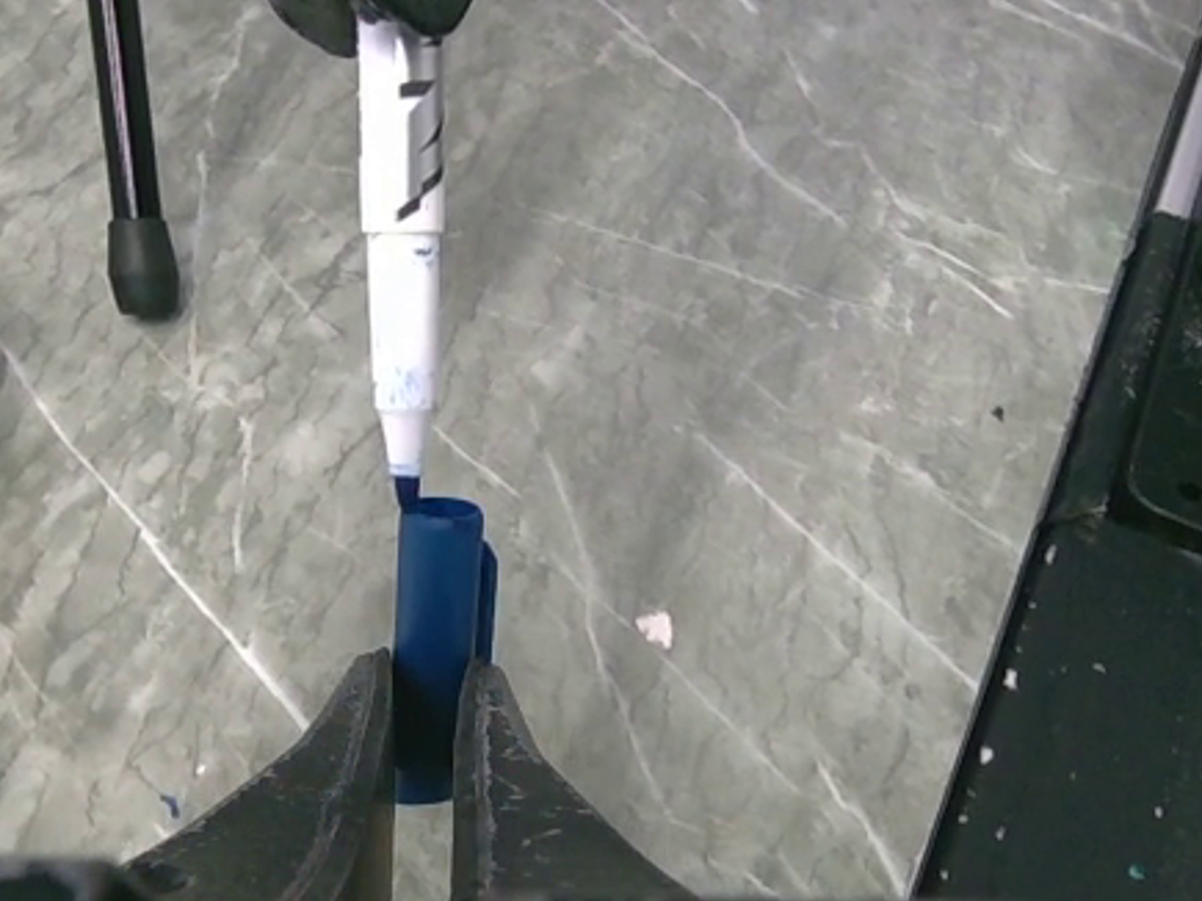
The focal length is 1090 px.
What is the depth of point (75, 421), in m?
0.286
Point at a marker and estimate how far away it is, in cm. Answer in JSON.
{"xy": [396, 62], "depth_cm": 11.9}
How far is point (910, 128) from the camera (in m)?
0.345
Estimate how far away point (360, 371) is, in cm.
29.5
